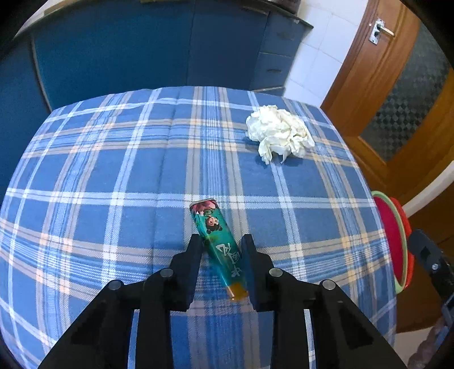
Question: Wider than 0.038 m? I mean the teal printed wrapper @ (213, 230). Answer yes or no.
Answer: No.

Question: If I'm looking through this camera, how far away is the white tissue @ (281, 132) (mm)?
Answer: 156 mm.

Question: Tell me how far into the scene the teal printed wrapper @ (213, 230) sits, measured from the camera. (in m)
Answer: 0.127 m.

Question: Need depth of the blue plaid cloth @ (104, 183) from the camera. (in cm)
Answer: 13.9 cm.

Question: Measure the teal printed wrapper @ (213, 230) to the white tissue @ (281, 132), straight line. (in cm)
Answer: 11.0 cm.

